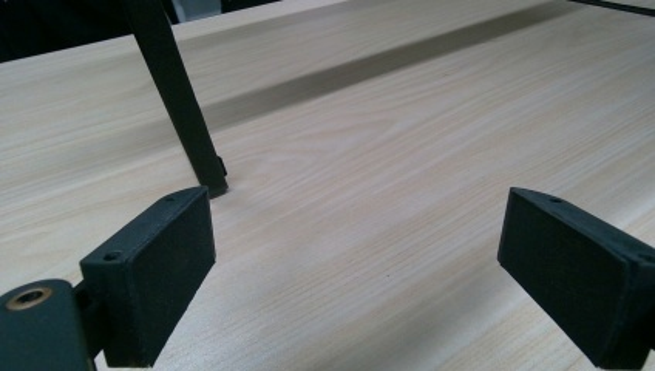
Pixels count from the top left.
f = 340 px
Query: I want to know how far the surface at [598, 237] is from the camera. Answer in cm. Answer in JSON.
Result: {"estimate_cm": 6.8}
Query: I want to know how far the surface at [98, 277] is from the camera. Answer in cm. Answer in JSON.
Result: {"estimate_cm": 6.3}
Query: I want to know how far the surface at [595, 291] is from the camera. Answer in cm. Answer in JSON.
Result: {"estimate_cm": 6.8}
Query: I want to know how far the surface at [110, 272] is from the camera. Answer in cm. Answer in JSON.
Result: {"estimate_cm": 6.2}
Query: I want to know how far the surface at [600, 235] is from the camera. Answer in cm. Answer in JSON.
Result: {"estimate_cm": 6.9}
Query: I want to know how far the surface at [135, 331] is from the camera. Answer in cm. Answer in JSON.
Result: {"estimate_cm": 6.5}
